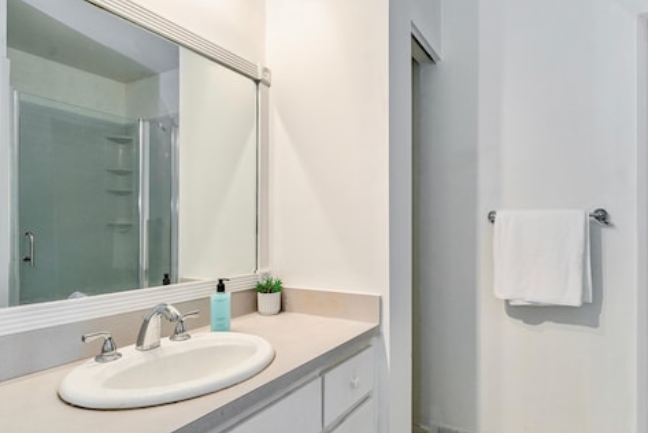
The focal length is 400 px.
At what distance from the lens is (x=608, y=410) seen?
1.57 metres

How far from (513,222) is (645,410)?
35.8 inches

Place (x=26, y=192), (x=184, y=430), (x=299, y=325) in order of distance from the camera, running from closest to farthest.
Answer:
(x=184, y=430), (x=26, y=192), (x=299, y=325)

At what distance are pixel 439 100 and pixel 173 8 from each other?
1.22 metres

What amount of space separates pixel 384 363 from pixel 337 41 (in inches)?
46.9

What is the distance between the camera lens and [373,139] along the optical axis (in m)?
1.44

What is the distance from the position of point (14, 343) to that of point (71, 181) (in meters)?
0.42

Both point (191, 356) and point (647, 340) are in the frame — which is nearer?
point (191, 356)

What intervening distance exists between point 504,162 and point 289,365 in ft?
4.50

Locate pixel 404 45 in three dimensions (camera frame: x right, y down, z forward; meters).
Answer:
(0.31, -0.65, 1.55)

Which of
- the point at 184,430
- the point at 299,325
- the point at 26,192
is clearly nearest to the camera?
the point at 184,430

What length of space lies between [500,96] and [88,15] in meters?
1.60

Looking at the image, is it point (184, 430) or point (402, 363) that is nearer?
point (184, 430)

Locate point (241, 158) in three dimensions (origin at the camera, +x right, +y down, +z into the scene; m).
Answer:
(-0.32, -0.23, 1.63)

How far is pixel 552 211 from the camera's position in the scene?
164cm

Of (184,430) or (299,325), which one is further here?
(299,325)

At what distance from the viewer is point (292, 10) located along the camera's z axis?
1.65 metres

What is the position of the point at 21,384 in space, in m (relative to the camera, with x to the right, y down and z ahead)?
(-0.66, 0.37, 0.94)

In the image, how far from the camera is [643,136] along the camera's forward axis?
60.1 inches

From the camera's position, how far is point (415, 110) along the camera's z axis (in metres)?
2.05

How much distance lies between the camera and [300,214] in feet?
5.29

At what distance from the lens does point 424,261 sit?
2.02 meters

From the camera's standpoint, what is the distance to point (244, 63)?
5.29 ft
